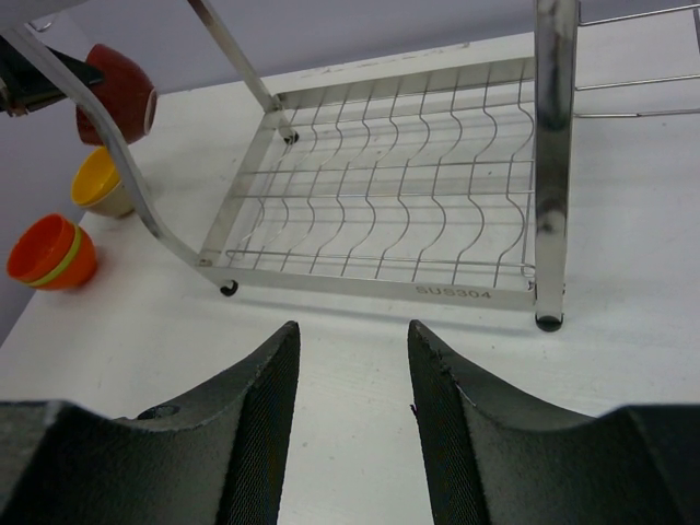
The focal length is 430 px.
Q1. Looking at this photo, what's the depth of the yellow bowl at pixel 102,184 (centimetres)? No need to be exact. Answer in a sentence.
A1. The yellow bowl at pixel 102,184 lies at roughly 71 cm from the camera.

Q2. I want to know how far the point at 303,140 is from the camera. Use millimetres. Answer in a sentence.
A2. Measured from the camera, the point at 303,140 is 641 mm away.

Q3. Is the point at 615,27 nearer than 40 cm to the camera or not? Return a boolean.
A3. false

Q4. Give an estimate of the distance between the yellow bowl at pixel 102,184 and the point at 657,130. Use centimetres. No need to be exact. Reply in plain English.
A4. Straight-line distance, the yellow bowl at pixel 102,184 to the point at 657,130: 79 cm.

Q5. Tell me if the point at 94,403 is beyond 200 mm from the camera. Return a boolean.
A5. true

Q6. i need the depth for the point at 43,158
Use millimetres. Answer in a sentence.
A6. From where the picture was taken, the point at 43,158 is about 780 mm away.

